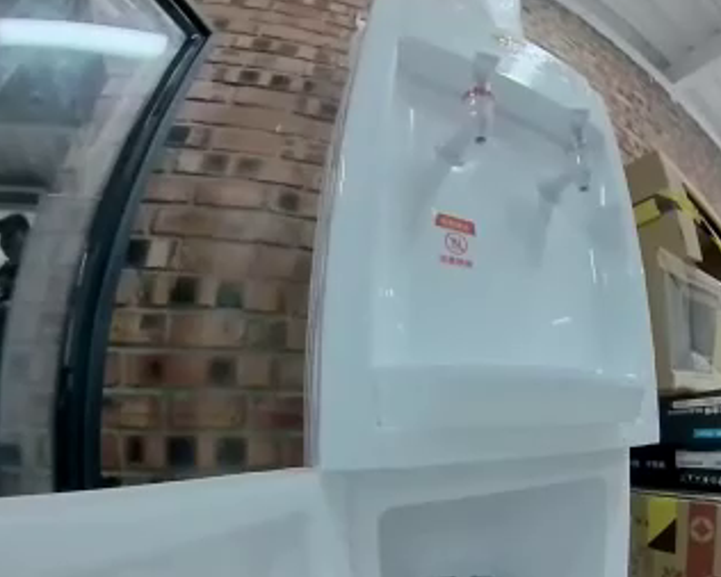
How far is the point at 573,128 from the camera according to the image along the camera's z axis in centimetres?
26.4

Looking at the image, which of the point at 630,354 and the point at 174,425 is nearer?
the point at 630,354

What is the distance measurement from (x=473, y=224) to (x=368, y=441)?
17.5 centimetres

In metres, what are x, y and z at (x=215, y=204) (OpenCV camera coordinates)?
(-0.234, -0.141, 0.590)

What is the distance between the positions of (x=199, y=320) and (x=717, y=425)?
2.420 feet

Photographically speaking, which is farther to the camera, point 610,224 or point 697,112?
point 697,112

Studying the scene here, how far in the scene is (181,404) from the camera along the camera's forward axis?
18.26 inches

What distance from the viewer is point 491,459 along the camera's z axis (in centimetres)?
16.5

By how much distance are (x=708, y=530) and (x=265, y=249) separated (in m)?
0.739

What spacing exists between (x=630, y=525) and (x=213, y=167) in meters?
0.870

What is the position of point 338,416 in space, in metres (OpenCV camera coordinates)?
(-0.013, 0.061, 0.163)

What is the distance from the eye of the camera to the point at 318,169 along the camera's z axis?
66.2 cm

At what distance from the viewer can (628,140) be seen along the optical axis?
109.8cm

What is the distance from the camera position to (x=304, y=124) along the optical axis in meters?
0.695

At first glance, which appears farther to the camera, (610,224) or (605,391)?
(610,224)

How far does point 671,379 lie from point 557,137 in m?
0.329

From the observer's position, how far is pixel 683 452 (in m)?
0.299

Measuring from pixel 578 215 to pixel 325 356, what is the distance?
0.266 metres

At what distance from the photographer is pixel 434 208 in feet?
0.817

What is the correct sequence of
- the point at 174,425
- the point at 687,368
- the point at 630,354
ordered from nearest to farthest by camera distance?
the point at 630,354 → the point at 687,368 → the point at 174,425

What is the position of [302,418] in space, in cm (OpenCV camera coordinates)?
(-9.1, 18.2, 48.7)

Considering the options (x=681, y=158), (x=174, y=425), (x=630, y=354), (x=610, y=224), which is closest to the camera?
(x=630, y=354)

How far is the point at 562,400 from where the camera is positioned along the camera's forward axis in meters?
0.175
